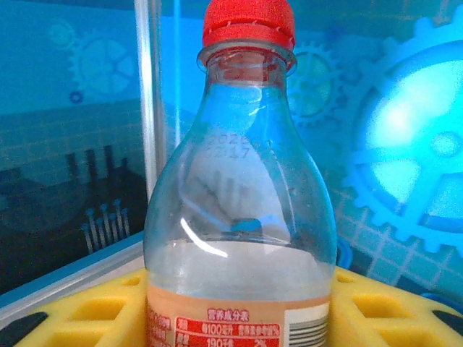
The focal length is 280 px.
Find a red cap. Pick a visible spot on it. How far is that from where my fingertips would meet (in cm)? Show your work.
Where the fingertips would meet: at (236, 281), depth ≈ 9.3 cm
Red cap: at (230, 19), depth ≈ 8.5 cm
Ahead = object depth − fingertip depth = 8.5 − 9.3 = -0.8 cm
Right of the fingertips ≈ -0.2 cm
Down from the fingertips ≈ -8.2 cm
Distance = √(ahead² + right² + down²) = √((-0.8)² + (-0.2)² + (-8.2)²) = 8.2 cm
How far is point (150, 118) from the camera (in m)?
0.724
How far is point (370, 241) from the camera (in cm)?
43.2
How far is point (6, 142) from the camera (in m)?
0.548
